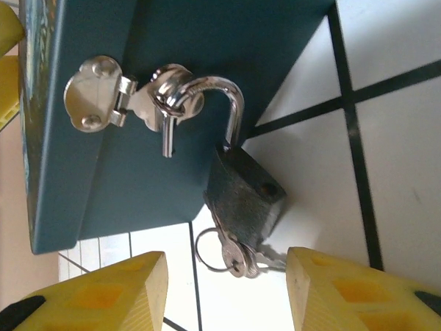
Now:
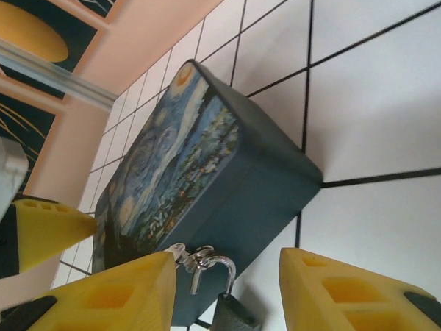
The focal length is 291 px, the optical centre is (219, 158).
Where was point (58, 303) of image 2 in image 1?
on the gripper
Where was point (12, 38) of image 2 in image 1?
out of view
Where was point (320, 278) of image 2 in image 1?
on the gripper
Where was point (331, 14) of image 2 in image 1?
out of view
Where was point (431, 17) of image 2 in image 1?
out of view
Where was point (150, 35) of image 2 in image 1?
out of view
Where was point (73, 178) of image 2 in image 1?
hidden
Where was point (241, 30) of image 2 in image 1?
out of view
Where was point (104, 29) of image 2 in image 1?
out of view
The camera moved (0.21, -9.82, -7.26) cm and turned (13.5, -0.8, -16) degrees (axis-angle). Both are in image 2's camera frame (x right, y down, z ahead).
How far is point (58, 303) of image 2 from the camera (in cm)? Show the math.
Same point in image 1: it moves with the camera, so can't triangulate
Depth ≈ 6.2 cm
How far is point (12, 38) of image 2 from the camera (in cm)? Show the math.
Same point in image 1: out of view, so can't triangulate
Depth ≈ 64.8 cm
